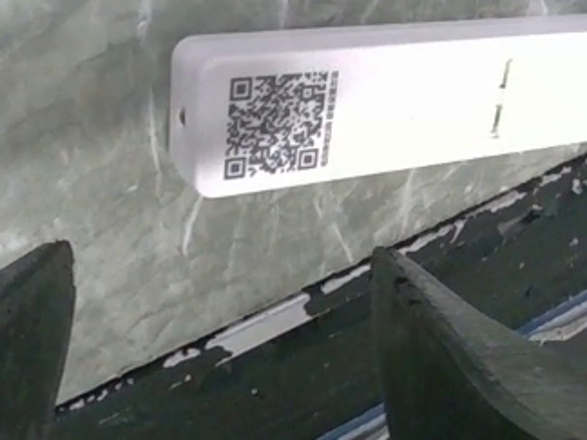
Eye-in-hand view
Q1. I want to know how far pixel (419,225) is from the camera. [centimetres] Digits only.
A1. 25.3

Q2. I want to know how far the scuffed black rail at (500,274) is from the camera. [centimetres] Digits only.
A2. 28.1

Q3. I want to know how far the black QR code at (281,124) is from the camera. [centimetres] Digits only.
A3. 18.4

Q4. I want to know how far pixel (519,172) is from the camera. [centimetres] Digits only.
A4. 26.4

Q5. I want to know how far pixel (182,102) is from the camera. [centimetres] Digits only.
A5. 17.9

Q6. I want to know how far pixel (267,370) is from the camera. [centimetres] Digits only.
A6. 24.8

